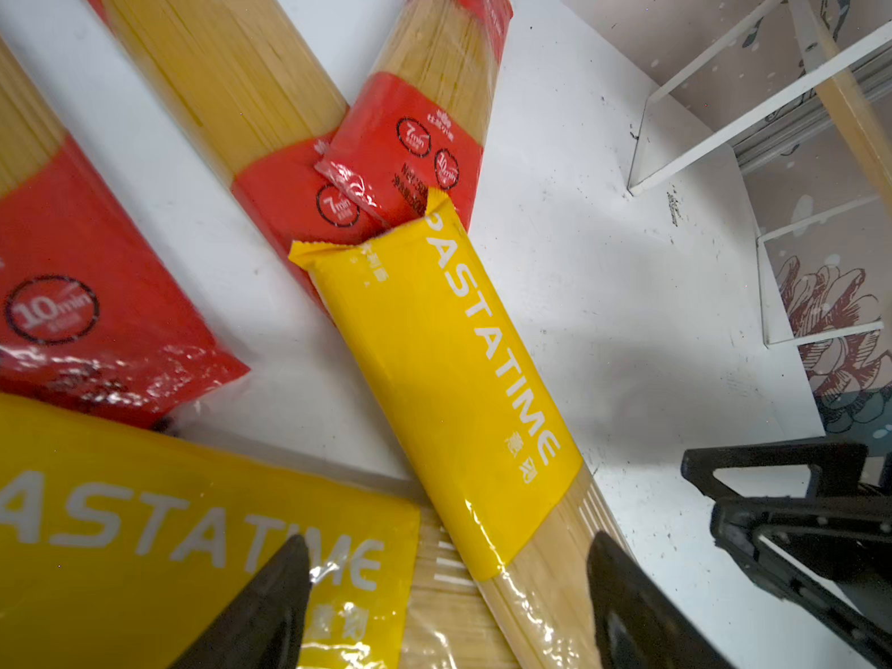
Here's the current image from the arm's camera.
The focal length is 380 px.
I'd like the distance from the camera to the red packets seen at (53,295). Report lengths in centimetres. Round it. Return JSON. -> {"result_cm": 12}
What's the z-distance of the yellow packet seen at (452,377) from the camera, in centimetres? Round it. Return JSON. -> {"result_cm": 17}
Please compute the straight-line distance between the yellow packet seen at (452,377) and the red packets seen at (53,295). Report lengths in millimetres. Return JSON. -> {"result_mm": 138}
